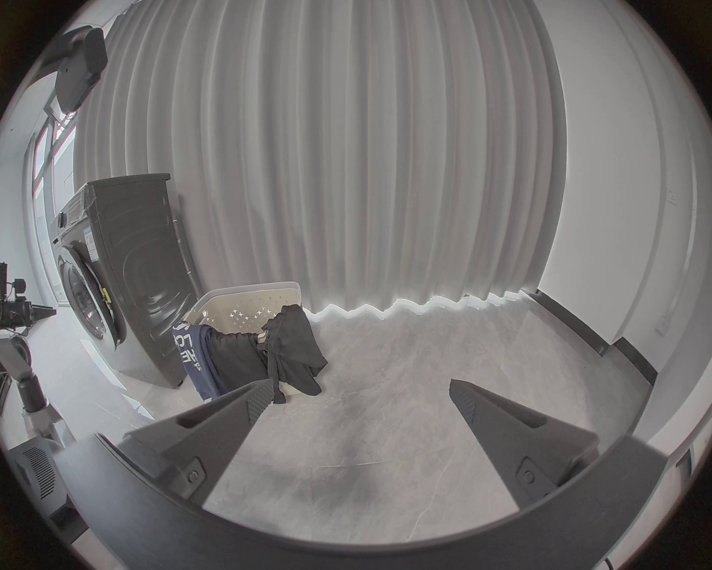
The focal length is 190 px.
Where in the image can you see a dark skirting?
(581, 326)

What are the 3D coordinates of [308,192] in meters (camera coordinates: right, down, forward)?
(-0.210, -0.401, 0.787)

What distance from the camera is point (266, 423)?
53.4 centimetres

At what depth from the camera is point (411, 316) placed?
1.089 metres

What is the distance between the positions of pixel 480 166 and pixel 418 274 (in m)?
0.673

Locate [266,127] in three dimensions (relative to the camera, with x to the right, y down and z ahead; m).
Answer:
(-0.380, -0.659, 0.630)

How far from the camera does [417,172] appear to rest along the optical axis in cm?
83.3

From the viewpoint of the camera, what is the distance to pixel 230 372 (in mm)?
466

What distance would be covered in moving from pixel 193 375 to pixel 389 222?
0.967 m

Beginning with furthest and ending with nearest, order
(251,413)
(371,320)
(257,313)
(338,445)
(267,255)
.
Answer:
(371,320)
(267,255)
(257,313)
(338,445)
(251,413)

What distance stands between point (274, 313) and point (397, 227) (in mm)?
669

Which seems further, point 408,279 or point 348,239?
point 408,279

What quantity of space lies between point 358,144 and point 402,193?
29.4 centimetres

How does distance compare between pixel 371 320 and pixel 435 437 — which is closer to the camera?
pixel 435 437

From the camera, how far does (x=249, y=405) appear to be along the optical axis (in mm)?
79

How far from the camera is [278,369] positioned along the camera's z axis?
0.481 metres

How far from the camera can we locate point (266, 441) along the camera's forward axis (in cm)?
47.7

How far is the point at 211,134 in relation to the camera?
1.927ft
